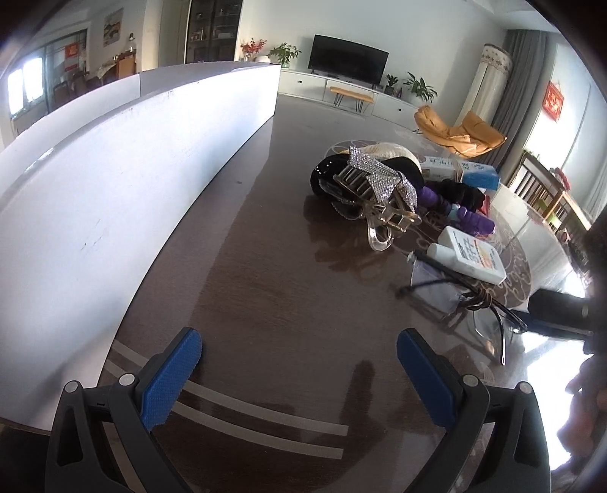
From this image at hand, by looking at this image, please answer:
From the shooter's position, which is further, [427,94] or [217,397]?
[427,94]

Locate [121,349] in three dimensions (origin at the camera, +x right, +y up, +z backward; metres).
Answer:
(-0.098, -0.048, -0.095)

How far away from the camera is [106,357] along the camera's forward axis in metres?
0.090

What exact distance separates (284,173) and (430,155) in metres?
0.339

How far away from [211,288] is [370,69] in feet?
10.065

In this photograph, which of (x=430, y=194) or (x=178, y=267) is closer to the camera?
(x=178, y=267)

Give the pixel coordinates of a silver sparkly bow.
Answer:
[378, 176]

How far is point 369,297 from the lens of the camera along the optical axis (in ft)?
0.470

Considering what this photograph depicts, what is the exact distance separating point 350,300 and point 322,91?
2901mm

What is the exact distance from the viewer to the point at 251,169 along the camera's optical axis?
21.7cm

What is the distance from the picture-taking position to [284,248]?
0.157 metres

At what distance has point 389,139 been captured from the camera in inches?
14.55

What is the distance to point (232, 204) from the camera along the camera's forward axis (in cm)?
17.9

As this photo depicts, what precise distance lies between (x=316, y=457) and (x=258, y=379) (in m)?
0.049

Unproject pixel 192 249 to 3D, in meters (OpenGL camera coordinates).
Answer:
(-0.070, 0.009, -0.145)

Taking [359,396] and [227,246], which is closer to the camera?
[359,396]

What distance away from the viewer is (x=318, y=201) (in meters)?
0.198

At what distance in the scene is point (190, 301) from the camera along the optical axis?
0.402ft
